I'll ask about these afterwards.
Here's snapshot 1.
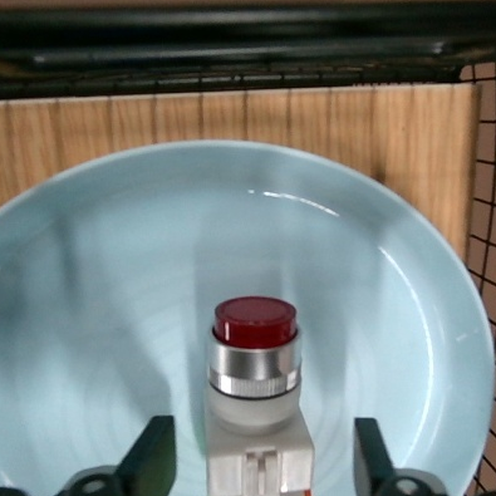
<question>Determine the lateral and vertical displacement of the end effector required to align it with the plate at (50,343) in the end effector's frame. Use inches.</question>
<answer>left: 2.5 in / up: 1.7 in</answer>
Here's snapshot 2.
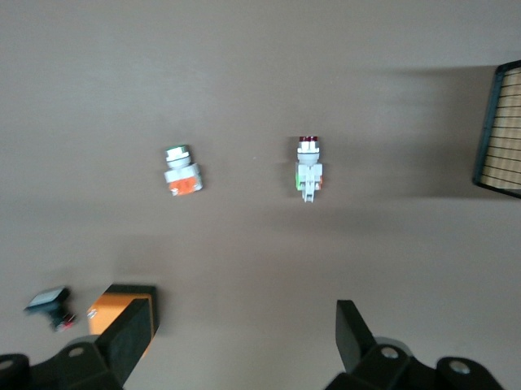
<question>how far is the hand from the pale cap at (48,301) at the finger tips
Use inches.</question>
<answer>16.8 in</answer>
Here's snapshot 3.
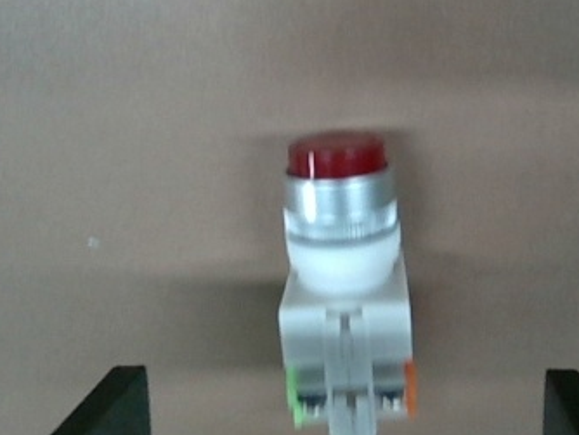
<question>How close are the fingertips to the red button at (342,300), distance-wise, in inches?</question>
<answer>1.1 in</answer>
